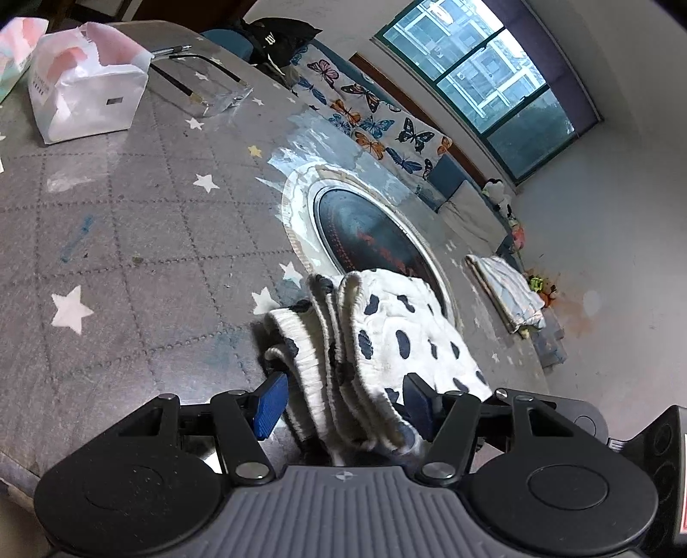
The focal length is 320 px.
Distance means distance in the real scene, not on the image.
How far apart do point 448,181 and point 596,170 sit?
156.5cm

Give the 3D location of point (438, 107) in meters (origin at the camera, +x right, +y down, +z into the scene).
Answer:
(0.792, -1.665, 2.298)

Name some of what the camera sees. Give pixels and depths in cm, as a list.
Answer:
- star-patterned table cover (129, 240): 16.5 cm
- round cooktop (369, 232): 41.5 cm

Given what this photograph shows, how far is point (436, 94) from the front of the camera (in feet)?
7.437

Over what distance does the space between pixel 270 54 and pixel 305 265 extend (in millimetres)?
1557

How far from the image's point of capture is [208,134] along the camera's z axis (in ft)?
0.920

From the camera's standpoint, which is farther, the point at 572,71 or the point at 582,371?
the point at 572,71

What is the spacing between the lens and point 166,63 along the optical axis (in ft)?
0.992

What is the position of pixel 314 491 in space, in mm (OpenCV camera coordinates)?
(-6, 38, 56)

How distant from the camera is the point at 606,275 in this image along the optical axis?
1.710 metres

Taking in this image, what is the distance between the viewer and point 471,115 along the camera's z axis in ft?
8.118

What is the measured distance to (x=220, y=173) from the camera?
262 millimetres

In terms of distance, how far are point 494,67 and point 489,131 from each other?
0.670m

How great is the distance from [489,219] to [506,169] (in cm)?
106.9

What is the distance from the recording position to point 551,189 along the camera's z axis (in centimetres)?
247.1

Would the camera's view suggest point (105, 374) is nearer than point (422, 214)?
Yes

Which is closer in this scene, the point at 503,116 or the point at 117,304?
the point at 117,304

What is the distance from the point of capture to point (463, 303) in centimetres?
51.8
